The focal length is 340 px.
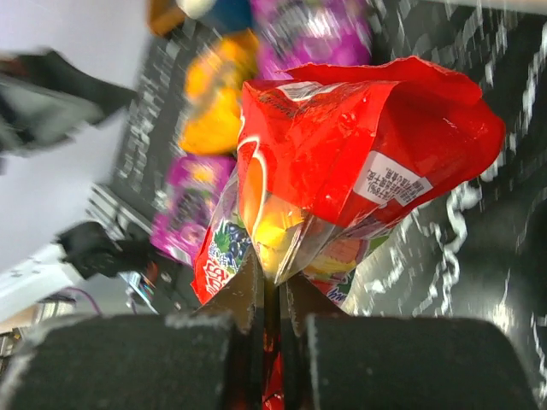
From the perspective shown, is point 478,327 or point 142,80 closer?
point 478,327

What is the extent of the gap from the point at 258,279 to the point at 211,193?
0.39 meters

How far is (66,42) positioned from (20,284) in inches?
19.41

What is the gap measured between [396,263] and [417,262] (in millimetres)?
22

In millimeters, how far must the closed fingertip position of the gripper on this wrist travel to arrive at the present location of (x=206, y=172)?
372

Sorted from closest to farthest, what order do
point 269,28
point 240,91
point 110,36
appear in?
1. point 269,28
2. point 240,91
3. point 110,36

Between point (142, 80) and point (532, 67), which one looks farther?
point (142, 80)

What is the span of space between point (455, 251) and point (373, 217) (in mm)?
260

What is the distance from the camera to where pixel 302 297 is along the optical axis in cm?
8.6

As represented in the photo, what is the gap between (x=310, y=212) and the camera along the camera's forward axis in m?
0.10

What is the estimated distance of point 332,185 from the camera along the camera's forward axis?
0.10 metres

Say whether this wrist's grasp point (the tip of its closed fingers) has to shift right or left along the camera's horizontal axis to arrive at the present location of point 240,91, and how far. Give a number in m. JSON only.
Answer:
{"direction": "left", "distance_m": 0.046}

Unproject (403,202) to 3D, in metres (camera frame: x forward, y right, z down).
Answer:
(0.108, 0.041, -0.002)

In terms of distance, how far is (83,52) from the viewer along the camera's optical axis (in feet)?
2.30

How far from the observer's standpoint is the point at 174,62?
65.7cm

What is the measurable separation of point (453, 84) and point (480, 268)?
260 millimetres

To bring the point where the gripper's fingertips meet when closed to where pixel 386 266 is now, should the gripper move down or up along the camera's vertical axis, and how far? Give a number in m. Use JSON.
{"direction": "down", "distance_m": 0.044}

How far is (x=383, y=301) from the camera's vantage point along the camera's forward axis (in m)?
0.36

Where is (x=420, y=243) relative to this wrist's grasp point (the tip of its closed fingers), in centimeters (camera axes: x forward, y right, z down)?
(19.4, 14.9, 1.7)

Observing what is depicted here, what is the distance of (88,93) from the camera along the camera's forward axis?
1.282 ft

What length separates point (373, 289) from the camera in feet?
1.21

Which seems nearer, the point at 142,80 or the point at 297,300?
the point at 297,300

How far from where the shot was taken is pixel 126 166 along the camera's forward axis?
737 millimetres

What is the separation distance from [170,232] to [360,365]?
0.50 m

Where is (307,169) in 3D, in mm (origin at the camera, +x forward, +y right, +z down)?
(101, 9, -12)

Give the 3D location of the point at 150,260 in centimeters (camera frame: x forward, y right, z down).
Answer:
(62.0, -23.4, 9.7)

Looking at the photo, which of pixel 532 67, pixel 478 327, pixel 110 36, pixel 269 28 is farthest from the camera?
pixel 110 36
